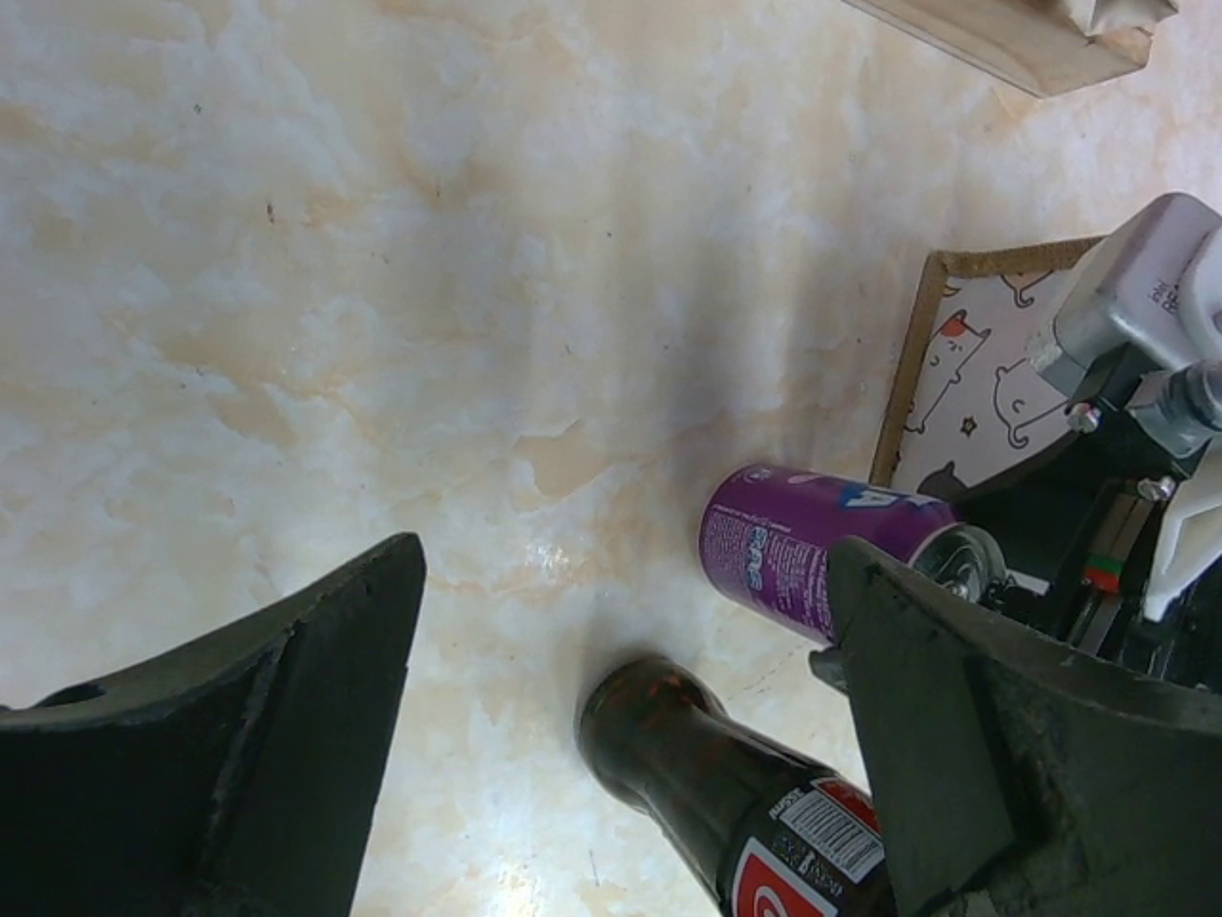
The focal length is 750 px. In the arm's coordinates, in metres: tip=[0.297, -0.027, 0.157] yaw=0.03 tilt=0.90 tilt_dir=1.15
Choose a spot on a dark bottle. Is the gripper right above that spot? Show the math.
Dark bottle: at (774, 831)
Spot straight below the gripper: (446, 481)
Error right in the picture ~ 0.067 m
Error up in the picture ~ -0.098 m
Picture right, in the arm's axes = (cos(yaw), sin(yaw)) = (cos(0.03), sin(0.03)) = (1.000, 0.030)
Picture up, in the arm's axes = (-sin(yaw), cos(yaw)) = (-0.030, 1.000)
Move = error right * picture right + error up * picture up = 0.067 * (1.000, 0.030) + (-0.098) * (-0.030, 1.000) = (0.070, -0.096) m
Goal = tip + move = (0.297, -0.027) + (0.070, -0.096) = (0.367, -0.123) m
Length of the move = sqrt(0.070**2 + (-0.096)**2) = 0.119 m
Lined up (within 0.02 m)? 0.119 >= 0.02, so no
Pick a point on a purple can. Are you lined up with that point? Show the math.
Purple can: at (770, 526)
Spot straight below the gripper: (446, 481)
Error right in the picture ~ 0.114 m
Error up in the picture ~ -0.019 m
Picture right, in the arm's axes = (cos(yaw), sin(yaw)) = (cos(0.03), sin(0.03)) = (1.000, 0.030)
Picture up, in the arm's axes = (-sin(yaw), cos(yaw)) = (-0.030, 1.000)
Move = error right * picture right + error up * picture up = 0.114 * (1.000, 0.030) + (-0.019) * (-0.030, 1.000) = (0.115, -0.016) m
Goal = tip + move = (0.297, -0.027) + (0.115, -0.016) = (0.412, -0.043) m
Length of the move = sqrt(0.115**2 + (-0.016)**2) = 0.116 m
Lined up (within 0.02 m)? 0.116 >= 0.02, so no
